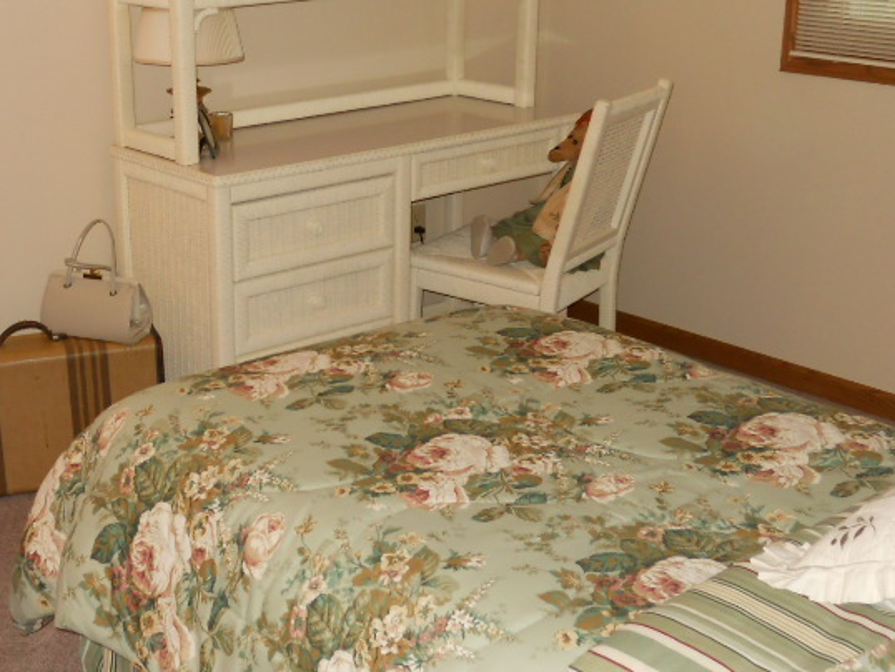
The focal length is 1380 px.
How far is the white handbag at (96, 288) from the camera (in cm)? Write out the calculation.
Endpoints: (97, 218), (97, 340)
Actual span ≈ 30.7 cm
Span in pixels = 340 - 218 = 122 px
Depth = focal length * actual span / span in pixels = 1380 * 30.7 / 122 = 347.3 cm
